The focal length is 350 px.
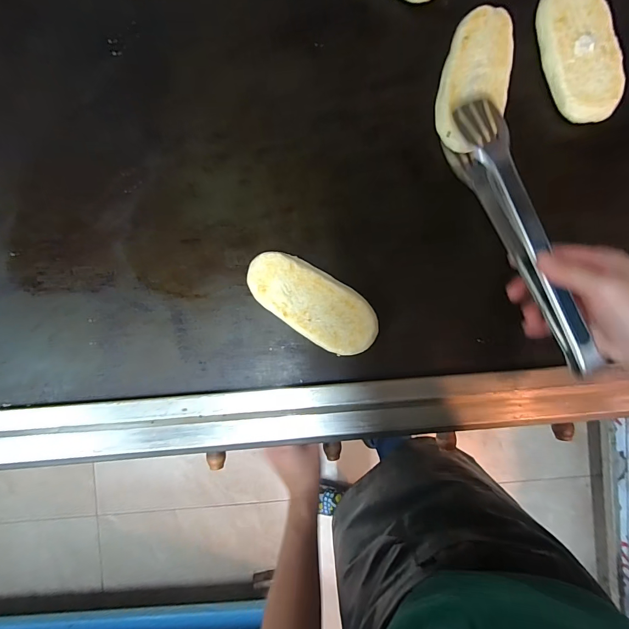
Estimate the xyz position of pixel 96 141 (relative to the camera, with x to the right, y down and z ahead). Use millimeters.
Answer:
(-236, -188, 379)

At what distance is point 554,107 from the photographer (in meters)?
0.373

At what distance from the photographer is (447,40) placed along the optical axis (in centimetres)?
37.5

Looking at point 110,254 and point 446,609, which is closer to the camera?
point 446,609

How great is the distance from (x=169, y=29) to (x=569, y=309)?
49.9 centimetres

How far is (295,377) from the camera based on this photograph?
0.375 m

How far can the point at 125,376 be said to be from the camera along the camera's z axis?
1.248 feet

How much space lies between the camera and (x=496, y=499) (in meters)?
0.607

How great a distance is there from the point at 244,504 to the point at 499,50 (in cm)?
152.5

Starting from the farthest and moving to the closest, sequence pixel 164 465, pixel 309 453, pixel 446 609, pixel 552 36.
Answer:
pixel 164 465 > pixel 309 453 > pixel 552 36 > pixel 446 609

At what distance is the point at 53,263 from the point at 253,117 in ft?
0.884

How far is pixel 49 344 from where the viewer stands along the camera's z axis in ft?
1.243

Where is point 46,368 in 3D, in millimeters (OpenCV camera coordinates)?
(-292, 59, 381)

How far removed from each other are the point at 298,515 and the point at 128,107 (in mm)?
551

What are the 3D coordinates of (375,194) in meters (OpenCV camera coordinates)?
(0.066, -0.130, 0.377)

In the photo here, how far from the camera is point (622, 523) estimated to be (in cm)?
113.9

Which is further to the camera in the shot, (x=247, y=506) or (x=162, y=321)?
(x=247, y=506)

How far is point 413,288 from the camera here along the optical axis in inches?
14.71

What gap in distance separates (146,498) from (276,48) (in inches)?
60.76

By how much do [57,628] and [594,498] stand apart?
6.644 ft

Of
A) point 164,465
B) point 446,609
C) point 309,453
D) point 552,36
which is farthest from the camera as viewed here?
point 164,465

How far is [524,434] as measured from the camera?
1331 millimetres

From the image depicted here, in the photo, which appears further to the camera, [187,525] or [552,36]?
[187,525]
